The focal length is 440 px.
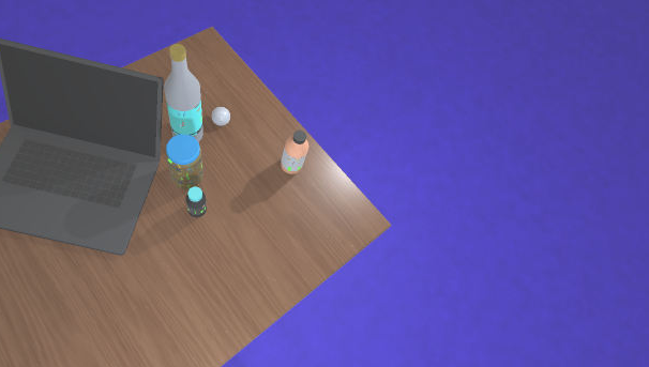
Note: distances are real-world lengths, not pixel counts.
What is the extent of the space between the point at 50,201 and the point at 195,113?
0.370 meters

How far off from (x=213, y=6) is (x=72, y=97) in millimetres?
1410

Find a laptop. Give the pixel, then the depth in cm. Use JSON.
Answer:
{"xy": [71, 150], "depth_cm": 98.3}

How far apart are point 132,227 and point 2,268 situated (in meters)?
0.262

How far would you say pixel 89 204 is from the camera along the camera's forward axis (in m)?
0.940

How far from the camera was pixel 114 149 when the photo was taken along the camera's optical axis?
1.004 meters

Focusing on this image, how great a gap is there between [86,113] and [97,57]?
112.6cm

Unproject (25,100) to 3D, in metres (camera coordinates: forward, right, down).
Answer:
(0.932, -0.671, -0.187)

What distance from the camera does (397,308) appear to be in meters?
1.684

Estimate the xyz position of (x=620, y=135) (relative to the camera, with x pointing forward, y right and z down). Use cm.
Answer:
(232.3, 148.9, -24.6)

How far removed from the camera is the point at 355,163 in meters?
1.922

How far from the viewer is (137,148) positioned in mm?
998

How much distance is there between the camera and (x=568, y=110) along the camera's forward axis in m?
2.325

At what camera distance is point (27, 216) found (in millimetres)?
901

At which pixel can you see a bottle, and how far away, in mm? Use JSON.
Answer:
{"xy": [196, 202], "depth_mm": 931}

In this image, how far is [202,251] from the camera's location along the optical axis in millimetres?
963

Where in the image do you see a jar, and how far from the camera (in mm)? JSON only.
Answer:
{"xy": [184, 161], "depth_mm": 899}
